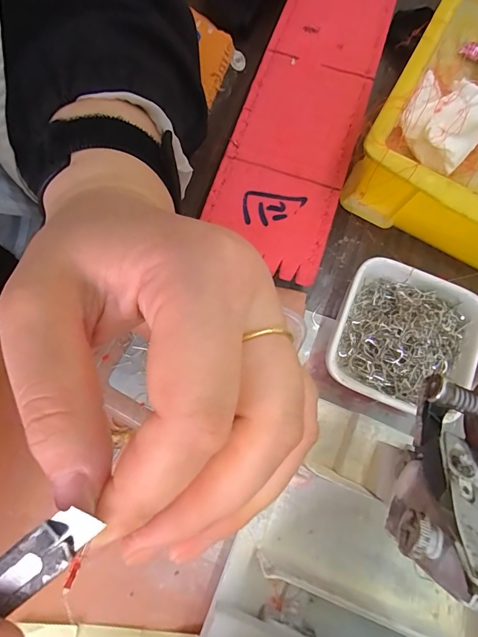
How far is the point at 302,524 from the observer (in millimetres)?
218

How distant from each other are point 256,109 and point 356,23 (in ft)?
0.345

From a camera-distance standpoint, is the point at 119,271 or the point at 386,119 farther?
the point at 386,119

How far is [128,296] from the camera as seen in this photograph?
0.353 ft

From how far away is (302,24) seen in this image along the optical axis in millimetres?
269

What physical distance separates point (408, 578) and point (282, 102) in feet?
0.969

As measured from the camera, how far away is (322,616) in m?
0.213

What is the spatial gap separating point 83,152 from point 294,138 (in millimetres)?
151

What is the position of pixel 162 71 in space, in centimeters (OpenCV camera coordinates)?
(-4.2, -13.6, 20.3)

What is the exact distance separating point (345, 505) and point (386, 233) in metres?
0.174

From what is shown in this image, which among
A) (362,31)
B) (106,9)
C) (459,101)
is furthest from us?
(362,31)

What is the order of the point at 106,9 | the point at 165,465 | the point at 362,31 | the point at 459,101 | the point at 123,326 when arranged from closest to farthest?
1. the point at 165,465
2. the point at 123,326
3. the point at 106,9
4. the point at 459,101
5. the point at 362,31

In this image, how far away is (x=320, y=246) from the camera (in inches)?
9.59

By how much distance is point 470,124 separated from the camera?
0.253 metres

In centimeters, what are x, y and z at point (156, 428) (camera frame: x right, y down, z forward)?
(-1.8, 2.4, 8.9)

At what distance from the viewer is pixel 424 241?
26.9cm

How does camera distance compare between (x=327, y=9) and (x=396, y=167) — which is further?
(x=327, y=9)

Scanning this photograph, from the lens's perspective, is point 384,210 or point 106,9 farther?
point 384,210

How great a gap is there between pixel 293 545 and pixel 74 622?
12.7 cm

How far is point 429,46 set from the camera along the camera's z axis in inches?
8.20

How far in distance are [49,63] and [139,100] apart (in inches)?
1.68

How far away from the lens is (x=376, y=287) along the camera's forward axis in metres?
0.248

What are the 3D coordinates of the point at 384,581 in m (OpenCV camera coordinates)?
(0.076, 0.135, 0.214)
